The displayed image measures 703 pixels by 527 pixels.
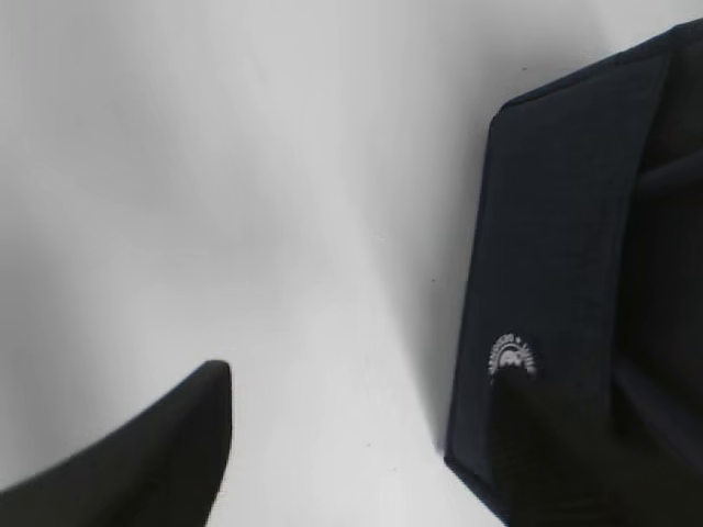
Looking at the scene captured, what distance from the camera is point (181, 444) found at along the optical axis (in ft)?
0.286

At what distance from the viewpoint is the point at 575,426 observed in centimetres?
9.1

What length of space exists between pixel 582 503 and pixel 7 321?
0.967ft

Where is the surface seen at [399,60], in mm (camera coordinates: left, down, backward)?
(-28, -107, -313)

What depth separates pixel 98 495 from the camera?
67 millimetres

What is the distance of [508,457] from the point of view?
0.350 feet

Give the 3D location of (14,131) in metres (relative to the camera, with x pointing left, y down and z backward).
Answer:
(0.177, -0.060, -0.287)

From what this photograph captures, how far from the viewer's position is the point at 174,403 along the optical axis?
9.5 centimetres

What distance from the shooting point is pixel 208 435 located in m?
0.100

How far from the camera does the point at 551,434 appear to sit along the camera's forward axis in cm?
8.9

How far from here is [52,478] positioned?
0.071 meters

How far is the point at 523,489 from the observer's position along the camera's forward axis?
0.099m

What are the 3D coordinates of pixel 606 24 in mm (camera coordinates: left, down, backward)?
(-156, -135, -334)
